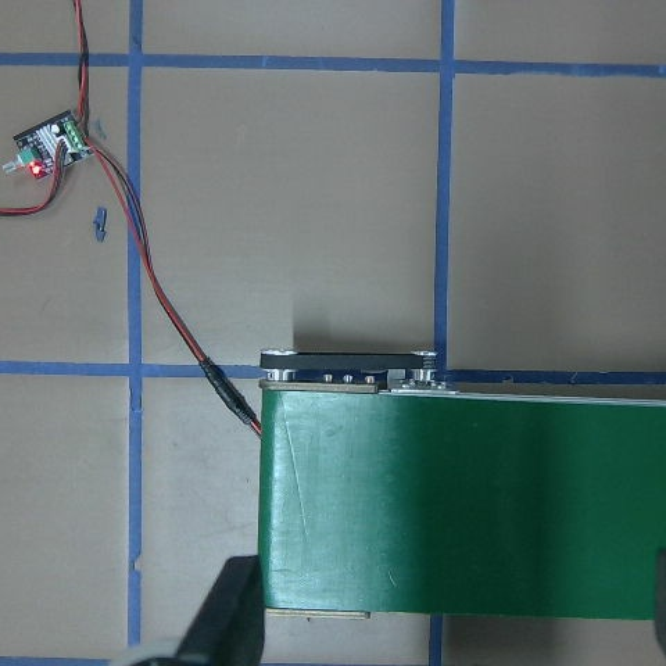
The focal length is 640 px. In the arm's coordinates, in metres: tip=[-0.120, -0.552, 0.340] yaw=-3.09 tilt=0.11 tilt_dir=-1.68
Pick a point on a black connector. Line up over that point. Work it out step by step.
Black connector: at (235, 401)
Where the gripper would land: (418, 420)
Offset right in the image: about -0.141 m
Offset up in the image: about 0.008 m
Image right, in the arm's axes = (cos(yaw), sin(yaw)) = (cos(-3.09), sin(-3.09)) = (-0.999, -0.052)
Image up, in the arm's axes = (-sin(yaw), cos(yaw)) = (0.052, -0.999)
Move = offset right * image right + offset up * image up = -0.141 * (-0.999, -0.052) + 0.008 * (0.052, -0.999) = (0.141, -0.001) m
Target = tip + move = (-0.120, -0.552) + (0.141, -0.001) = (0.021, -0.553) m
Distance to move = sqrt(0.141^2 + (-0.001)^2) = 0.141 m
Lined up before the move (within 0.02 m)? 0.141 >= 0.02, so no
